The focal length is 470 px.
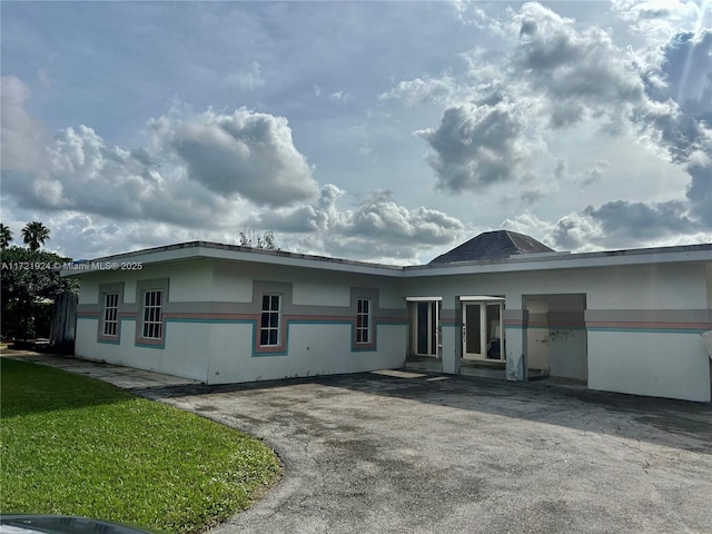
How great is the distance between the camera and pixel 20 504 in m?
3.84

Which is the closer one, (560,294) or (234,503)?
(234,503)

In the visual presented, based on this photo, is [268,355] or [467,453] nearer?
[467,453]

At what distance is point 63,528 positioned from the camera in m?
1.97

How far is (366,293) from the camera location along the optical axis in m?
14.5

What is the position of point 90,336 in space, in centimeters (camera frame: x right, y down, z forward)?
(-891, 233, 1577)

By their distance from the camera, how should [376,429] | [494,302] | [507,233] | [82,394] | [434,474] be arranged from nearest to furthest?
[434,474]
[376,429]
[82,394]
[494,302]
[507,233]

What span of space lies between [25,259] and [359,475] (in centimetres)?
2254

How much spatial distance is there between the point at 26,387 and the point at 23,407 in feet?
7.63

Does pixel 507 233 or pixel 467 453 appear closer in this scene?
pixel 467 453

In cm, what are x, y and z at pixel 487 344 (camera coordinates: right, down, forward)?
(511, 300, 1822)

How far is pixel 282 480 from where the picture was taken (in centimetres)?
482

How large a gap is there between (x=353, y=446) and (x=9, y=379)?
28.6 feet

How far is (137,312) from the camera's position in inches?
528

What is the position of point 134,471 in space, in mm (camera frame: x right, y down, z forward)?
(-2228, 2049, 4715)

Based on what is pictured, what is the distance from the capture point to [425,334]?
19.5 metres

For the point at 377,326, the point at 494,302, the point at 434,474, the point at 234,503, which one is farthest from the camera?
the point at 494,302

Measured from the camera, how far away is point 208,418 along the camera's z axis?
7.27 meters

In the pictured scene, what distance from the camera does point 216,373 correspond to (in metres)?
10.8

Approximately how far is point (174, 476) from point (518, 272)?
34.1 feet

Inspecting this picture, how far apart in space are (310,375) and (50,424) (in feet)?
23.4

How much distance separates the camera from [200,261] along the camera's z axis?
36.8ft

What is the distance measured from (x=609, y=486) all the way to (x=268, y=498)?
342 cm
